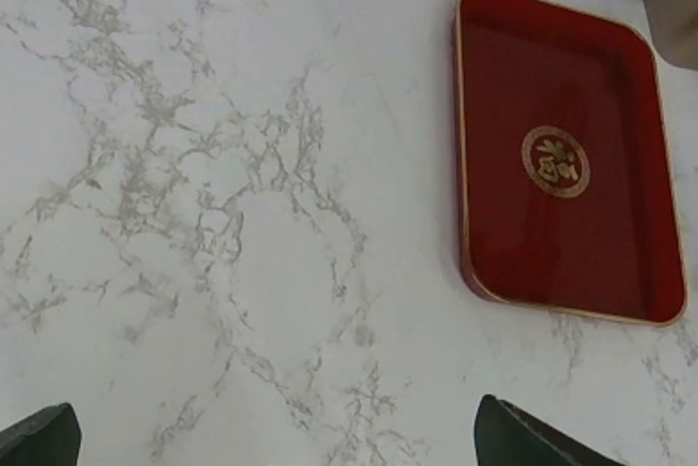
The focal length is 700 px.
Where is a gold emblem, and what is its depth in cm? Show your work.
Pixel: (553, 158)
Endpoints: (527, 134), (584, 191)
Apparent span = sqrt((584 - 527)**2 + (191 - 134)**2) = 81 px
Actual span ~ 5.7 cm
Depth = focal length * actual span / apparent span = 700 * 5.7 / 81 = 49.3 cm
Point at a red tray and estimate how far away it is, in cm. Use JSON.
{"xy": [566, 208], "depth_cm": 47.9}
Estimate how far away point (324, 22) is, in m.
0.47
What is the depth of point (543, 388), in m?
0.44
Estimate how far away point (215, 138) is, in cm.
42.0
